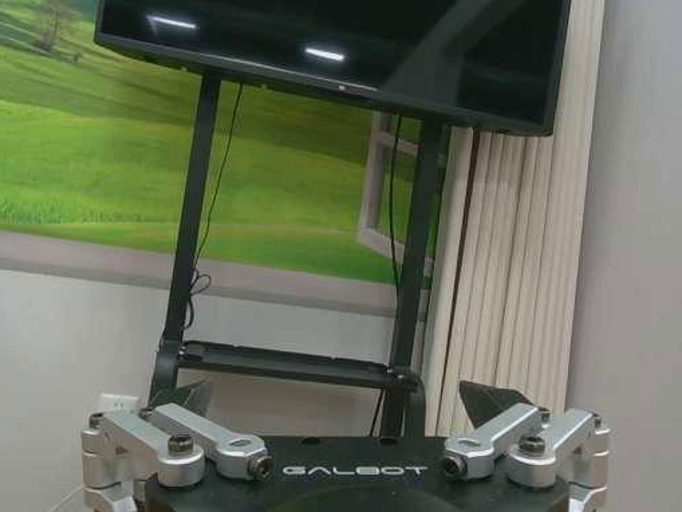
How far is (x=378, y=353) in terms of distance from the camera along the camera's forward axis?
134.6cm

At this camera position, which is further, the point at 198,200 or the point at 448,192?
the point at 448,192

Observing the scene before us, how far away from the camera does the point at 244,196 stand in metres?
1.255

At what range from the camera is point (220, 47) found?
3.299 feet

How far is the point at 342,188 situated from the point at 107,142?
56.0 cm

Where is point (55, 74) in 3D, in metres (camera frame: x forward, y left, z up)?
(1.143, 0.638, 0.406)

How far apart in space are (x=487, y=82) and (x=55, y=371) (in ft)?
3.739

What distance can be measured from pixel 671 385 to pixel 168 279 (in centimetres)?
109.9

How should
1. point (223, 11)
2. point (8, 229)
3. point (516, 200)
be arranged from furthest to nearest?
point (516, 200) > point (8, 229) > point (223, 11)

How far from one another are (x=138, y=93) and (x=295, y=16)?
416mm

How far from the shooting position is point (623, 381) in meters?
1.196

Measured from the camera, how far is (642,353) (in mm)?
1164

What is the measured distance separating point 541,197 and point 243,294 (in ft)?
2.496

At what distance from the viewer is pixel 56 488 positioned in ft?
3.716

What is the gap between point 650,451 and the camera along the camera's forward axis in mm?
1106

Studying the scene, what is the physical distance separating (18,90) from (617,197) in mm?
1402

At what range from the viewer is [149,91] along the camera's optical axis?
3.926 feet

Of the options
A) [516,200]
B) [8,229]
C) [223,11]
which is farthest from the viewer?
[516,200]

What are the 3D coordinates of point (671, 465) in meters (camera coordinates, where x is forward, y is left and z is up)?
(1.061, -0.655, -0.417)

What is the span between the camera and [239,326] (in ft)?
4.106

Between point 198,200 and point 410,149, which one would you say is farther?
point 410,149

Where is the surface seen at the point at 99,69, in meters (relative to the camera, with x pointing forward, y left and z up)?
(1.168, 0.548, 0.425)

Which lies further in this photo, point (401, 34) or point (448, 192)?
point (448, 192)
